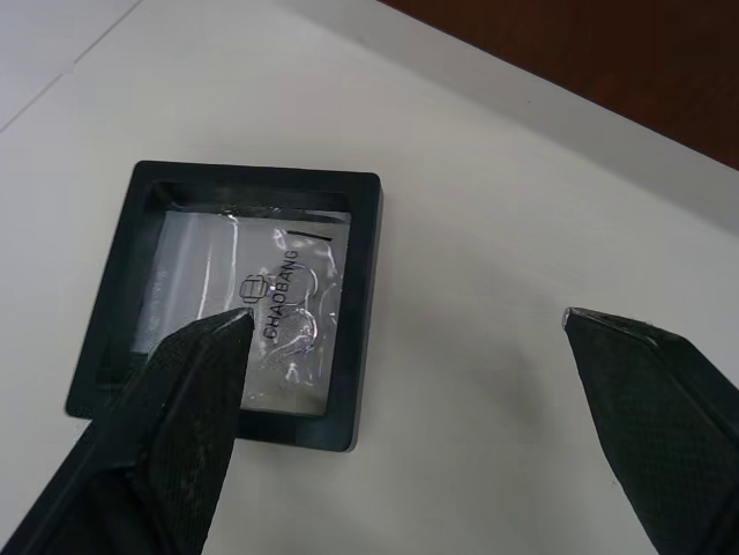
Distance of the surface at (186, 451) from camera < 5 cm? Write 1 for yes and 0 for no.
0
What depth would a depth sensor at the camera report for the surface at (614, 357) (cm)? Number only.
8.1
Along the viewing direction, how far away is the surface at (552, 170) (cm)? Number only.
13.3
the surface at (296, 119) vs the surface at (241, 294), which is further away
surface at (296, 119)
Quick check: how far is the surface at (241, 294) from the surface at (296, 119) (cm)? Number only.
6.1
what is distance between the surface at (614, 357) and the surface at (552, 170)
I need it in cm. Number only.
7.0
